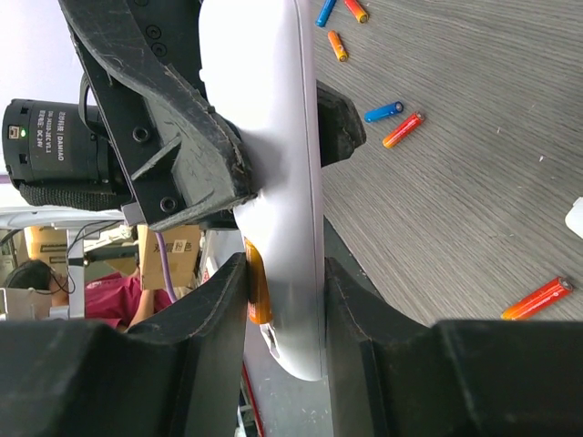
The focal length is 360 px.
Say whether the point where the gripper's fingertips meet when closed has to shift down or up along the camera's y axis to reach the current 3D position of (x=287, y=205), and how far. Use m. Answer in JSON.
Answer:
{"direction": "up", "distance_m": 0.021}

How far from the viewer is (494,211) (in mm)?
235

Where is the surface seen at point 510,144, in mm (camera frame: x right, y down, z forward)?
(139, -47, 225)

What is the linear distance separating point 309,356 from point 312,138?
81mm

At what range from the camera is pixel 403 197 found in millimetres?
310

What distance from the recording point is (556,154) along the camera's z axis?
0.202 meters

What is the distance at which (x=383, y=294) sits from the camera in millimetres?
334

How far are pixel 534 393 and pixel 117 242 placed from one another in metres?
1.440

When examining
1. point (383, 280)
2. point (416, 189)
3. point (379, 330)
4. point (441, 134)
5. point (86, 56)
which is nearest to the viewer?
point (379, 330)

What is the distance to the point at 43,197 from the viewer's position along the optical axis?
211mm

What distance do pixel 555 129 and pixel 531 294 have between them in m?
0.096

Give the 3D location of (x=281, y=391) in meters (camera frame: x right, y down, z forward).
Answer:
(-0.018, 0.257, 0.524)

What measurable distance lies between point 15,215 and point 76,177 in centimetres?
20.3

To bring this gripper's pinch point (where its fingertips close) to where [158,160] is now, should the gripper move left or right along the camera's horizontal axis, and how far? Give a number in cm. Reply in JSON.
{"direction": "left", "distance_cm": 4.4}

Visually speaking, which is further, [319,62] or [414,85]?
[319,62]

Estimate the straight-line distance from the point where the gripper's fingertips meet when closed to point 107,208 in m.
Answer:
0.154

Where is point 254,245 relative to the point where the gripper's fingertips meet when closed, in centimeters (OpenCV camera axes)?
(-1.0, -0.9, -3.3)

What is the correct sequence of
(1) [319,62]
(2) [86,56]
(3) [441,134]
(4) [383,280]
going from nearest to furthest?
(2) [86,56] → (3) [441,134] → (4) [383,280] → (1) [319,62]

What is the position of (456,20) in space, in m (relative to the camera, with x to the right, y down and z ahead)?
(0.121, -0.146, 0.260)

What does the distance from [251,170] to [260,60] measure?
0.027 meters

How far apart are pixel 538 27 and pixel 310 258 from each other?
0.214 m

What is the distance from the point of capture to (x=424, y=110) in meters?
0.288

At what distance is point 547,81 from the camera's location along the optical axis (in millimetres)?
206

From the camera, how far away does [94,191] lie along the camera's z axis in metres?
0.218

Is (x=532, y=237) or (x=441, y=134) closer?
(x=532, y=237)

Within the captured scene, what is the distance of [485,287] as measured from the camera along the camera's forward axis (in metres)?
0.241
